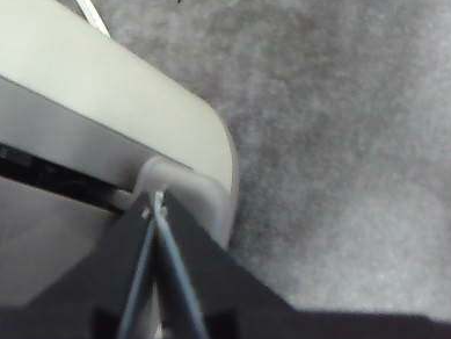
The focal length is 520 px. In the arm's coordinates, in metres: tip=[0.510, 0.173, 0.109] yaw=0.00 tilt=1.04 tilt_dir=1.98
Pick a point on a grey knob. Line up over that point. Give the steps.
Grey knob: pixel (184, 186)
Spot straight below the gripper: (294, 297)
Error right in the image: about -0.007 m
Error up in the image: about 0.022 m
Image right, in the arm's axes = (cos(yaw), sin(yaw)) = (cos(0.00), sin(0.00)) = (1.000, 0.000)
Image up, in the arm's axes = (-sin(yaw), cos(yaw)) = (0.000, 1.000)
Move = error right * image right + error up * image up = -0.007 * (1.000, 0.000) + 0.022 * (0.000, 1.000) = (-0.007, 0.022) m
Goal = tip + move = (0.510, 0.173) + (-0.007, 0.022) = (0.503, 0.195) m
Length of the move = sqrt((-0.007)^2 + 0.022^2) = 0.023 m
Already lined up (within 0.02 m)? 0.023 >= 0.02, so no
